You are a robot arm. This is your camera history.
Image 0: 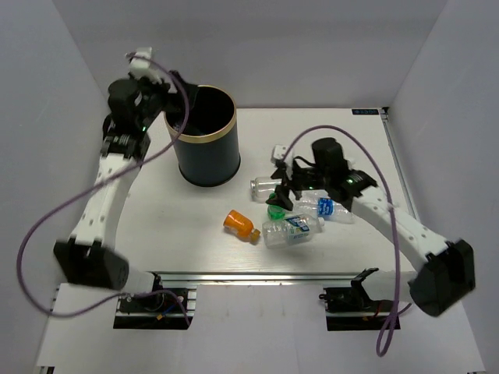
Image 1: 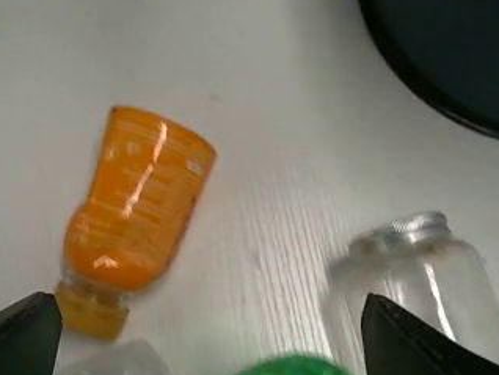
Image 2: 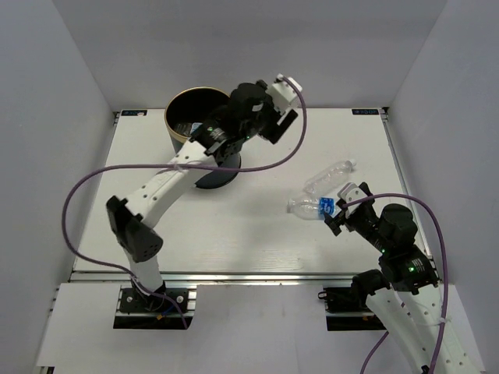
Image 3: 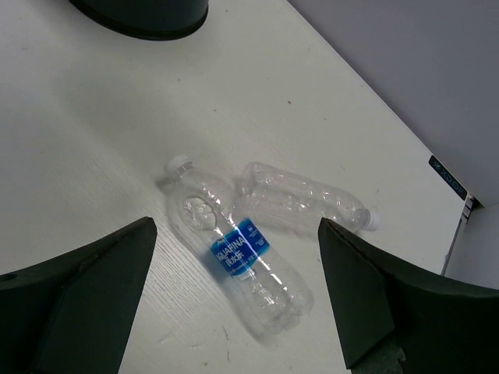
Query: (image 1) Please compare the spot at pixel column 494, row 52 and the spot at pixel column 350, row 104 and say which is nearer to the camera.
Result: The spot at pixel column 494, row 52
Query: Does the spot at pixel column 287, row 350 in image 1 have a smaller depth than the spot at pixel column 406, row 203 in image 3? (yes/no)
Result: Yes
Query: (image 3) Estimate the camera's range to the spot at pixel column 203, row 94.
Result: About 0.453 metres
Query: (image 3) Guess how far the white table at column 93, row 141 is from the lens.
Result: About 0.360 metres
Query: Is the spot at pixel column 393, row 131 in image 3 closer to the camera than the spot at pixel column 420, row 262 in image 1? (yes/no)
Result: No
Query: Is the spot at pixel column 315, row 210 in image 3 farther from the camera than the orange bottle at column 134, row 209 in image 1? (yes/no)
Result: Yes
